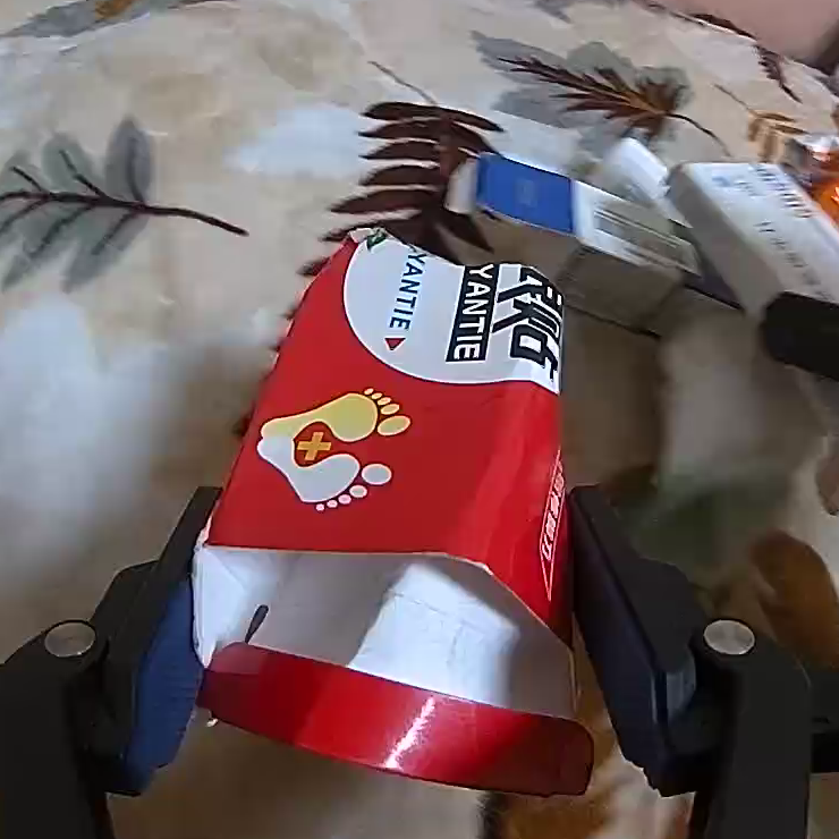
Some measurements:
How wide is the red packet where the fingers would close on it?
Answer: 5.4 centimeters.
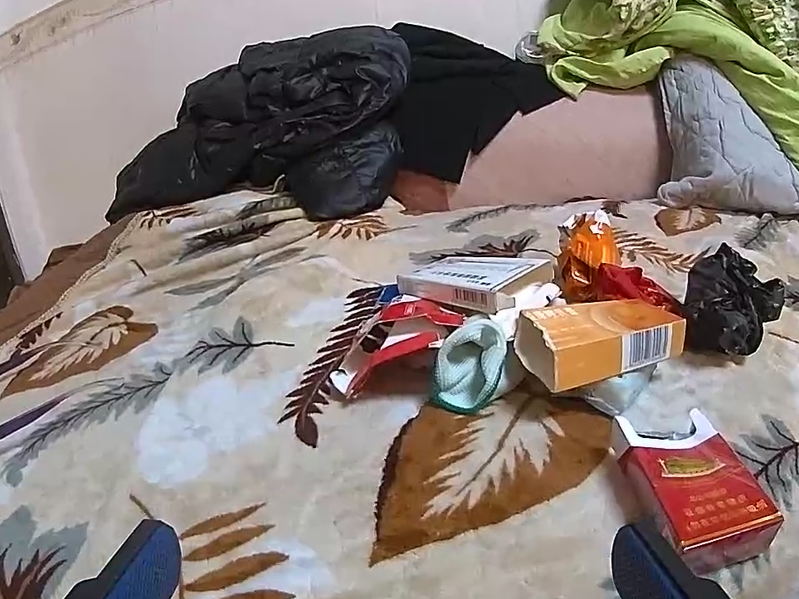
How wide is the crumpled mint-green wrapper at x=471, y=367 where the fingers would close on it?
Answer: 5.4 centimeters.
